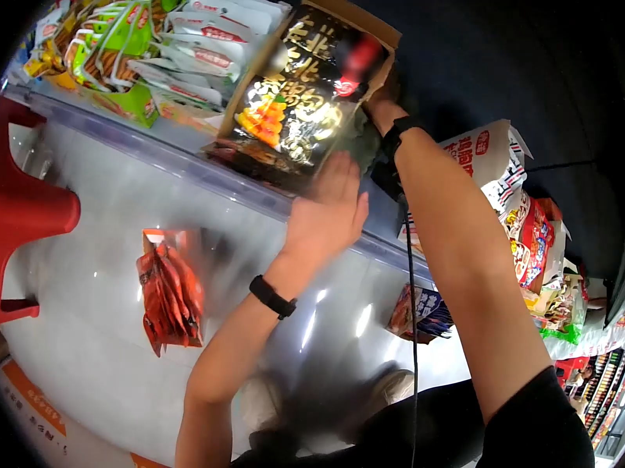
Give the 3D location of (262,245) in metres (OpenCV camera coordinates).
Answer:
(-0.095, 0.021, 0.452)

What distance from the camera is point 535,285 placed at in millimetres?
386

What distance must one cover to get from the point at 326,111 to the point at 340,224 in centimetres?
13.7

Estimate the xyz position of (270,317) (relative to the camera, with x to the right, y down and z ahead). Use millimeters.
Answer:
(-54, 103, 285)

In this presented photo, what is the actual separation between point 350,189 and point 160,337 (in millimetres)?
340

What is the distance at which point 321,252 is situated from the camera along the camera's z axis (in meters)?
0.30

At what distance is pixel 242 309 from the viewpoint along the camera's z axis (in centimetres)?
27.9

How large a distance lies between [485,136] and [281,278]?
0.35 metres

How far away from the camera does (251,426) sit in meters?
0.39

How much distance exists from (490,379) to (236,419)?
51.7 cm

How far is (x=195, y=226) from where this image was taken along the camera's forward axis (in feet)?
1.45

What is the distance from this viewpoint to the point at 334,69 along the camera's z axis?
8.33 inches

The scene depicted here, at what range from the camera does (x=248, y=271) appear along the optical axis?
452mm

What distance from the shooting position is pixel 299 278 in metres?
0.30

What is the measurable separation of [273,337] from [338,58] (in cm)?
50.2

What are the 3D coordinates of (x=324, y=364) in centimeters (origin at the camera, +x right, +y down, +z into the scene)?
(2.2, 30.6, 50.6)

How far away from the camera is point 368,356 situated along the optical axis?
53.6 centimetres
